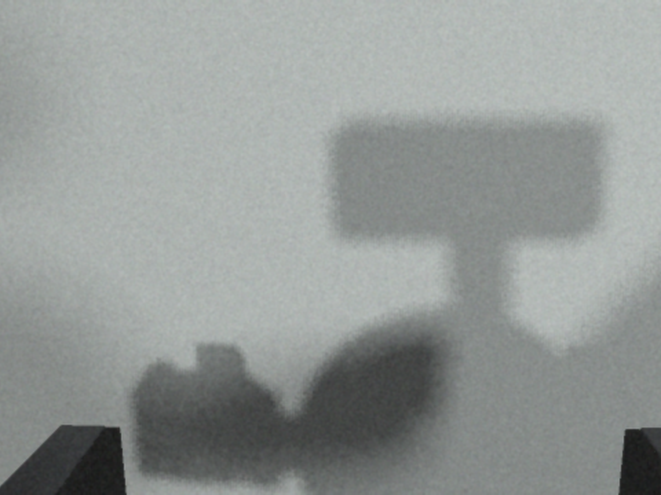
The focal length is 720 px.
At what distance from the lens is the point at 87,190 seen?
17.7cm

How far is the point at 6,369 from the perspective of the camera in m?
0.190

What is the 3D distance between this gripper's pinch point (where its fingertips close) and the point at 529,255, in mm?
79

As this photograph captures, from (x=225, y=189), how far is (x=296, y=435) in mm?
68

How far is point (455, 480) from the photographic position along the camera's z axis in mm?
193

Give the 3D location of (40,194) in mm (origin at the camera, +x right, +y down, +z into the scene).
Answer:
(-70, -13, 177)

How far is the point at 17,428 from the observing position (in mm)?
195

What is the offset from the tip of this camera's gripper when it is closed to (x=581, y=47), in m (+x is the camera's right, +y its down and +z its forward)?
(0.050, -0.084, 0.043)

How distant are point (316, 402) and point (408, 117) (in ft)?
0.252

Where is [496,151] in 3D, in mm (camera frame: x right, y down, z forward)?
(39, -23, 169)

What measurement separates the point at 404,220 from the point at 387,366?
0.039 meters

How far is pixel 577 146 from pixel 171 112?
95 millimetres

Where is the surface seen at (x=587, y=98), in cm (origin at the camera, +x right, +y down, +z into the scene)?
(5.9, -3.5, 16.5)

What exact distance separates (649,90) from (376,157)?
0.065 m

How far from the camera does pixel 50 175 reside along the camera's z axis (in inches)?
6.93

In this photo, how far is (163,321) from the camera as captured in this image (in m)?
0.185

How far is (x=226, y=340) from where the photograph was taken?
0.185 metres

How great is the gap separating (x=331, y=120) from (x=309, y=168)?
13mm

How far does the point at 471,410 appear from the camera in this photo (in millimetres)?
187

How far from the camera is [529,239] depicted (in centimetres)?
17.4
